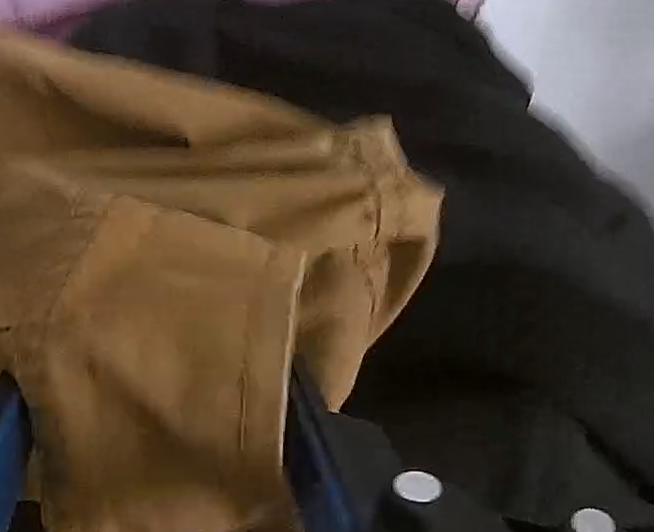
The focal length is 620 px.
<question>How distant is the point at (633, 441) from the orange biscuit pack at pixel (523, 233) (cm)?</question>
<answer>not in this picture</answer>
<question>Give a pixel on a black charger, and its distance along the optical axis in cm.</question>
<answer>black charger not visible</answer>
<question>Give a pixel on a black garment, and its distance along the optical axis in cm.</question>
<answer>(532, 248), 18.2 centimeters</answer>
